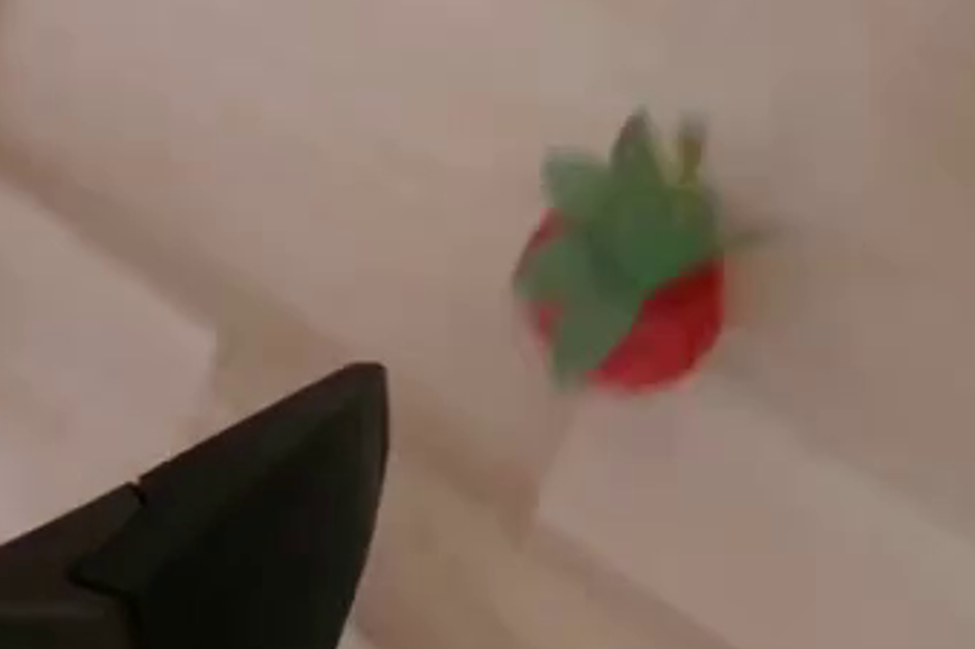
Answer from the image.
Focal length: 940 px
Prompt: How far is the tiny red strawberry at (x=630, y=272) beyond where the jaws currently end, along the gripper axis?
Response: 34 millimetres.

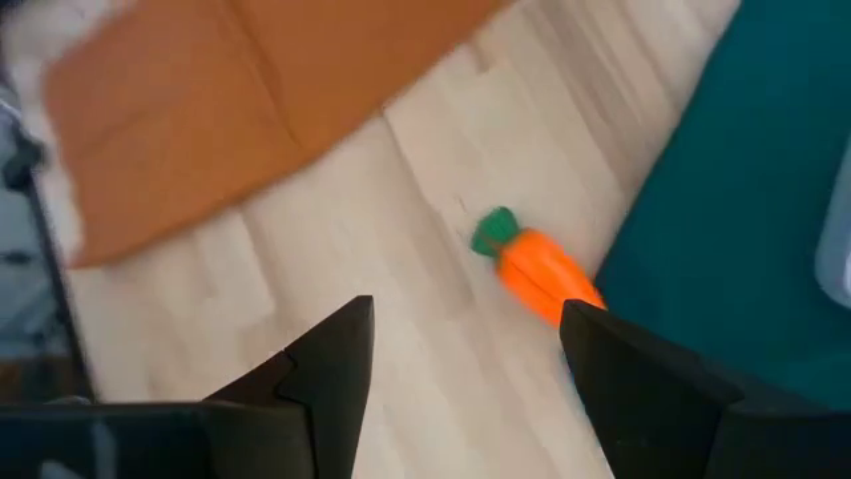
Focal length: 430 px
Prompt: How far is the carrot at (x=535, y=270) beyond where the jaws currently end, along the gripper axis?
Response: 120 millimetres.

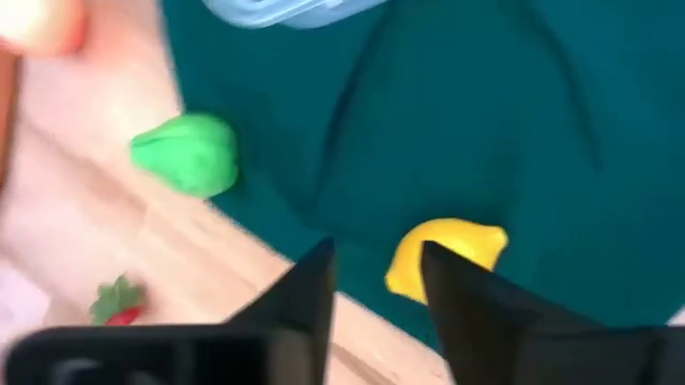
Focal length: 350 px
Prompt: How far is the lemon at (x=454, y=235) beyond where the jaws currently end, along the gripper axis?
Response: 62 millimetres.

